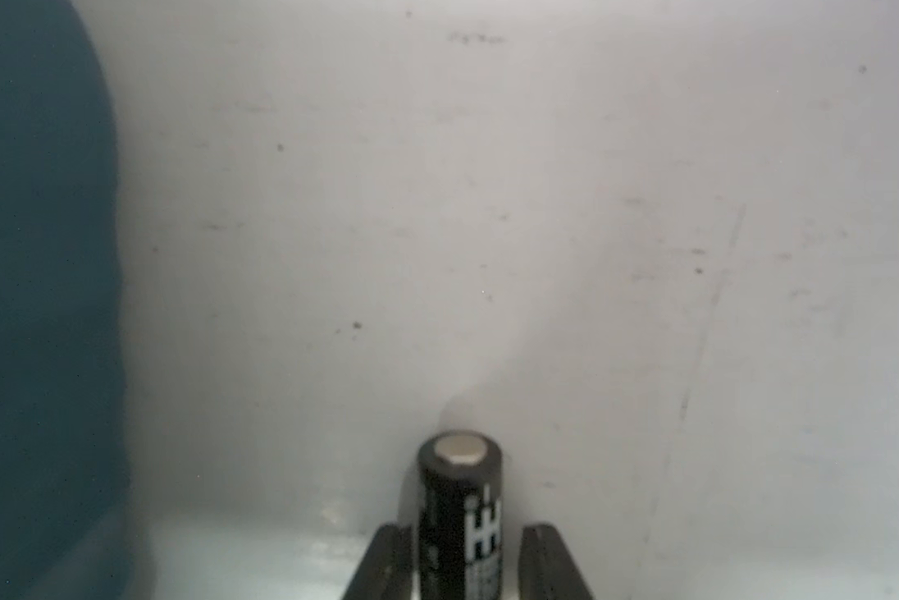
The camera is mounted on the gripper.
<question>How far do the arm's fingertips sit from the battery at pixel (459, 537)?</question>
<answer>0.013 m</answer>
